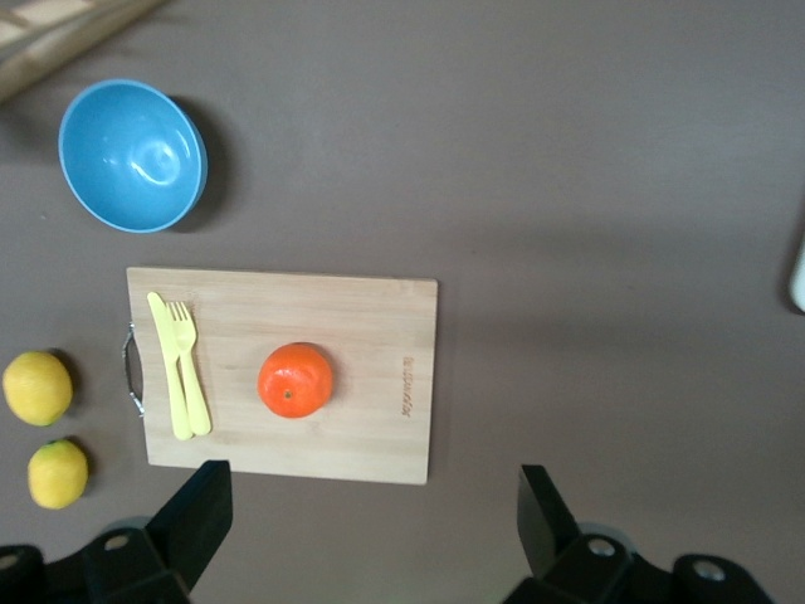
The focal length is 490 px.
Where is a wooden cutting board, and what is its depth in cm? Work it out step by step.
Location: (341, 441)
Opposite edges: (143, 369), (433, 382)
Apparent size = √((433 − 143)² + (382 − 369)²) = 290 px
Actual size ≈ 32.6 cm
Distance from the camera = focal length × actual size ÷ apparent size = 490 × 32.6 ÷ 290 = 55.1 cm
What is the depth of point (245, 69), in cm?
47.0
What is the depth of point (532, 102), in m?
0.466
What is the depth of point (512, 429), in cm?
55.3
